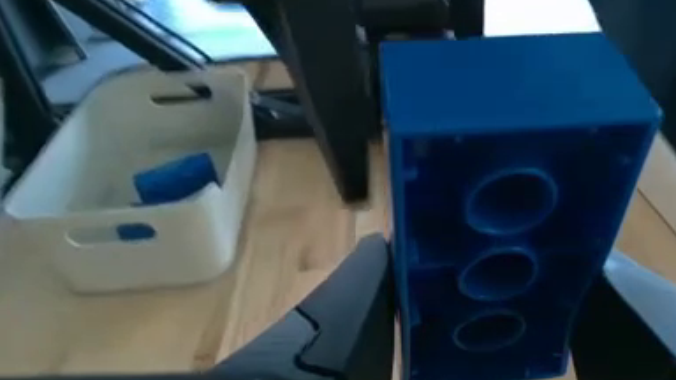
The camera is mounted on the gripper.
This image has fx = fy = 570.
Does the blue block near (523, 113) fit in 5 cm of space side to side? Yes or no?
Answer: yes
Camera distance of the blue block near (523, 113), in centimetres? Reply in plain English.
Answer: The distance between the lens and the blue block near (523, 113) is 6.5 cm.
